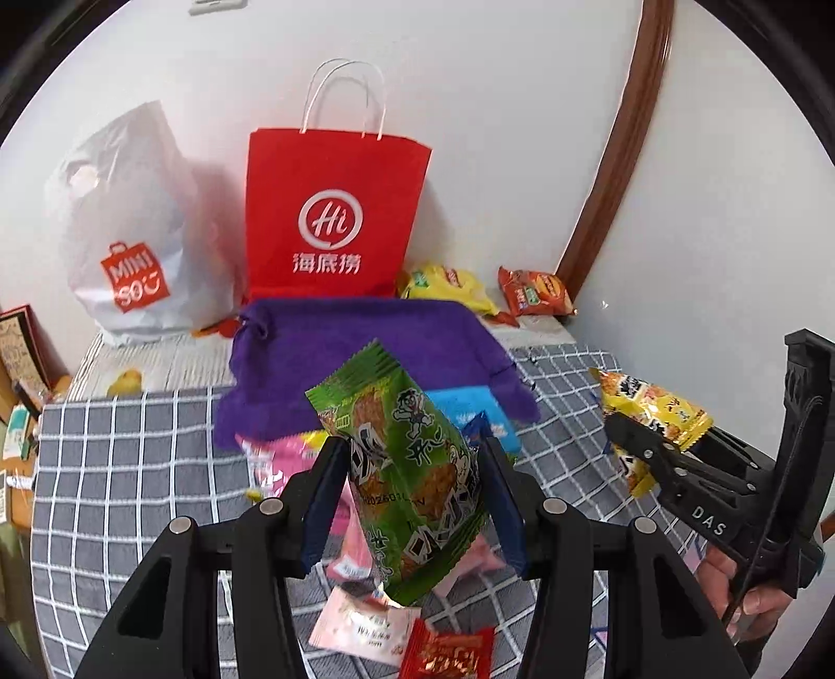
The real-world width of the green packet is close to 4.2 cm.
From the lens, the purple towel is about 45.2 cm away.
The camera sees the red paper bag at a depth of 37.0 cm.
